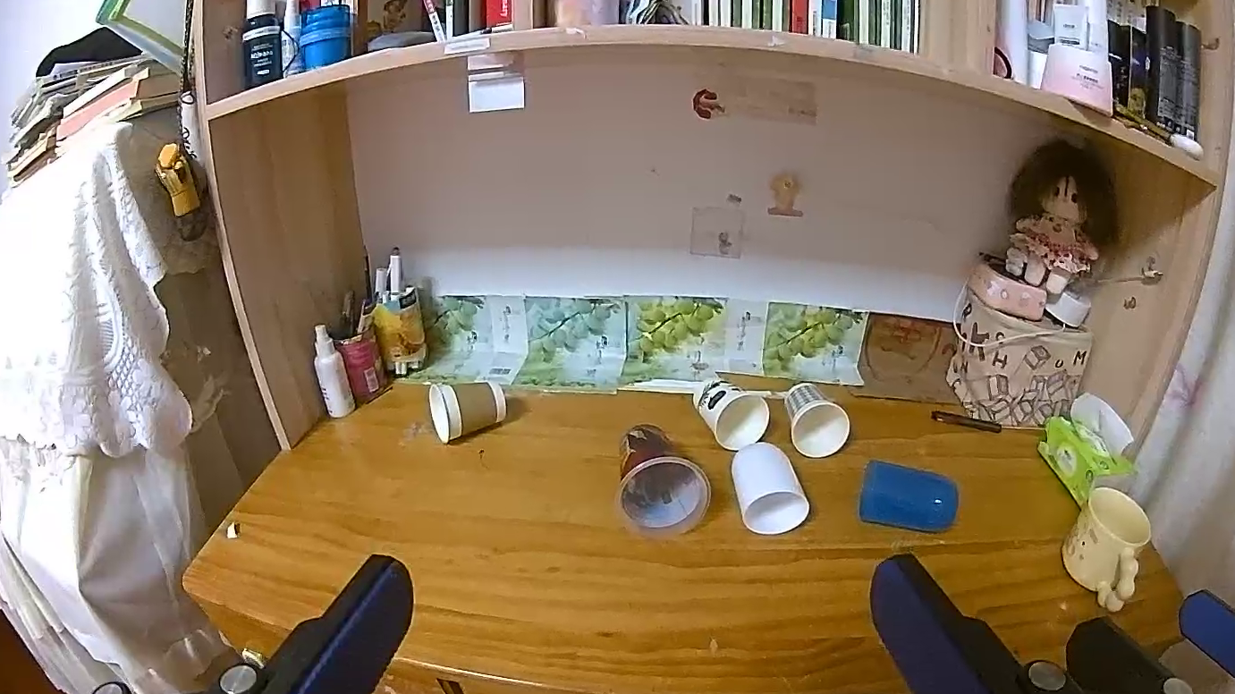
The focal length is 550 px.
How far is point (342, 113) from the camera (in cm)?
65.7
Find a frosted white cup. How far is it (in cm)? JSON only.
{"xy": [765, 481], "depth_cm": 52.3}
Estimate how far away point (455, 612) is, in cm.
44.8
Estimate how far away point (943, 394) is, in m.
0.762
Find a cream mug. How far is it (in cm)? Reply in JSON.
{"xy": [1093, 545], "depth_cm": 40.8}
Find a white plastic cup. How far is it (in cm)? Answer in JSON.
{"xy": [820, 424], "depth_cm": 63.2}
